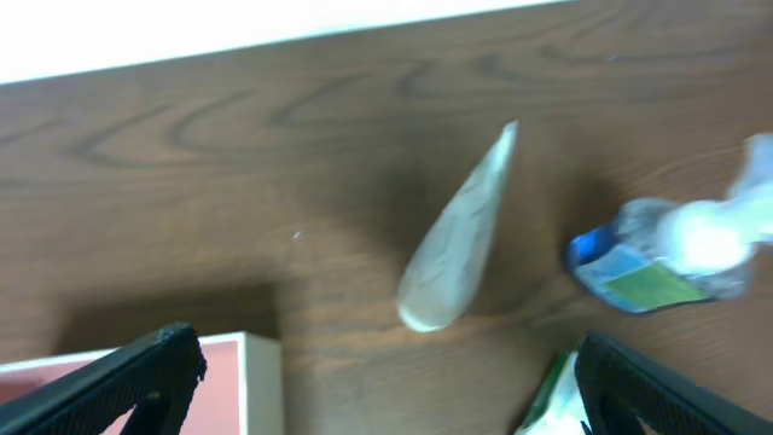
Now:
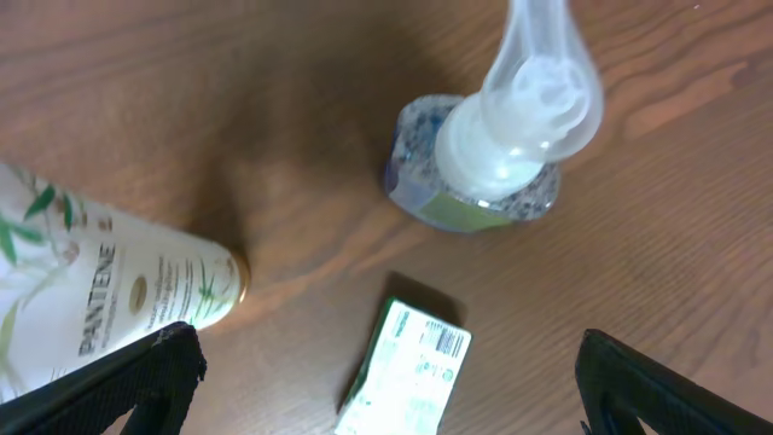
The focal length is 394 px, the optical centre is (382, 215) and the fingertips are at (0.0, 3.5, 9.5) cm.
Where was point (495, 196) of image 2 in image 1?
[707, 271]
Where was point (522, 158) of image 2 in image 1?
[745, 242]
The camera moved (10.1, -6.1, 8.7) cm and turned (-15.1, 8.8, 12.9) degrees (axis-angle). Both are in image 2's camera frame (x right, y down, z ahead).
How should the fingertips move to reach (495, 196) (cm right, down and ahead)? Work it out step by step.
In image 1: (707, 271)
Lens distortion: small
Without the rotation = (707, 271) rotated by (15.1, -8.8, -12.9) degrees = (614, 105)
Shift in x = 614 - 495 = 119 px
Pixels from centre = 614 - 382 = 232 px
Depth = (focal length × move right - pixels from centre × move ahead) / shift = (394 × 10.1 - 232 × 8.7) / 119 = (3979.4 - 2018.4) / 119 = 1961 / 119 = 16.5 cm
Right of the camera = (x - centre x) × depth / focal length = (495 - 382) × 16.5 / 394 = 4.7 cm
Down from the camera = (y - centre y) × depth / focal length = (196 - 215) × 16.5 / 394 = -0.8 cm
Offset = (right, down, depth) - fingertips = (4.7, -0.8, 16.5) - (0.0, 3.5, 9.5) = (4.7, -4.3, 7.0) cm
Would the fingertips close on that exact spot? no
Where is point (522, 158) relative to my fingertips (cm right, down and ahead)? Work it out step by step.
In image 1: (745, 242)
Lens distortion: small
Without the rotation = (745, 242) rotated by (15.1, -8.8, -12.9) degrees = (644, 71)
Shift in x = 644 - 522 = 122 px
Pixels from centre = 644 - 382 = 262 px
Depth = (focal length × move right - pixels from centre × move ahead) / shift = (394 × 10.1 - 262 × 8.7) / 122 = (3979.4 - 2279.4) / 122 = 1700 / 122 = 13.9 cm
Right of the camera = (x - centre x) × depth / focal length = (522 - 382) × 13.9 / 394 = 4.9 cm
Down from the camera = (y - centre y) × depth / focal length = (158 - 215) × 13.9 / 394 = -2.0 cm
Offset = (right, down, depth) - fingertips = (4.9, -2.0, 13.9) - (0.0, 3.5, 9.5) = (4.9, -5.5, 4.4) cm
Would the fingertips close on that exact spot? no
